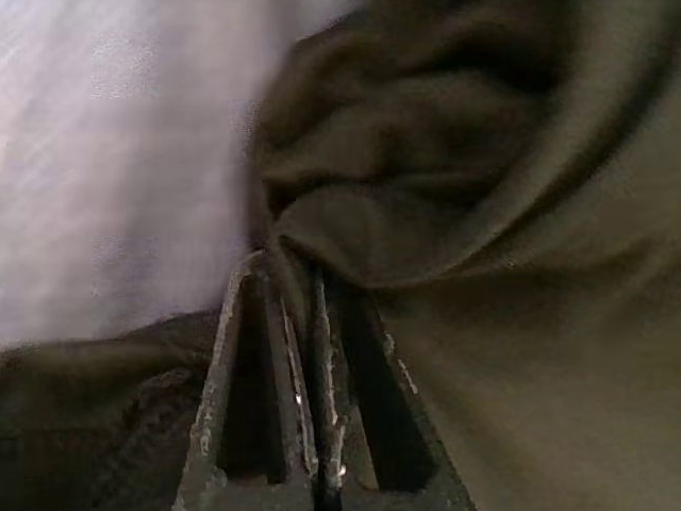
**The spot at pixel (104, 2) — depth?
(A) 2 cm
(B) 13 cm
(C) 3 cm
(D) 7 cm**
(B) 13 cm

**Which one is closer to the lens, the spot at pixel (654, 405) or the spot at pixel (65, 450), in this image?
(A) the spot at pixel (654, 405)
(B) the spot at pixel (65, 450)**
(B) the spot at pixel (65, 450)

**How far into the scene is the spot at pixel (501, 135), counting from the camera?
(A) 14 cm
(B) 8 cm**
(A) 14 cm

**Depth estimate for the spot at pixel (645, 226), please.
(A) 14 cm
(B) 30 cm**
(A) 14 cm

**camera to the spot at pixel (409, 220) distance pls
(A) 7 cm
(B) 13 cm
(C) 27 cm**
(B) 13 cm

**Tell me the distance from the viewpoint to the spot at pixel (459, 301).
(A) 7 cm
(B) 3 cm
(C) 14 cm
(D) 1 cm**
(C) 14 cm

